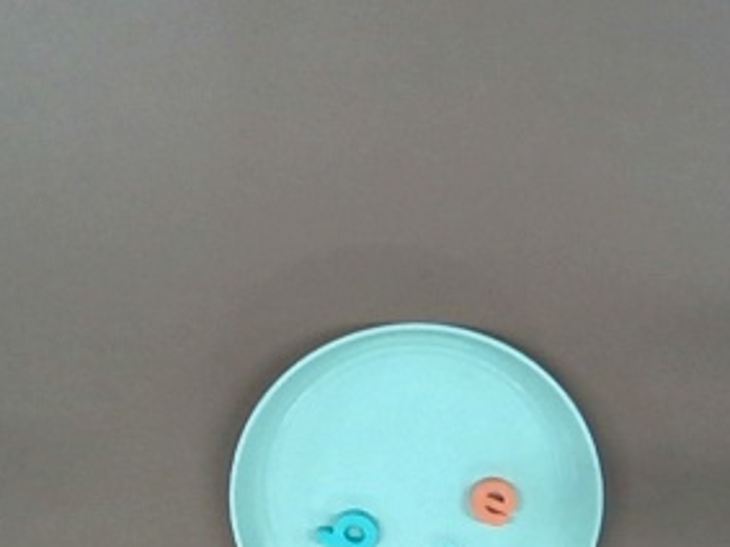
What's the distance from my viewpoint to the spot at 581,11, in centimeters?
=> 50.0
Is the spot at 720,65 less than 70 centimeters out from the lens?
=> yes
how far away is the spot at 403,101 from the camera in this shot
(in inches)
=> 20.2
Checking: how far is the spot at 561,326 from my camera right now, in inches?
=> 20.7
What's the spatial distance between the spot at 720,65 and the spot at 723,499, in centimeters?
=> 23.1
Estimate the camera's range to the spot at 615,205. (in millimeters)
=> 513
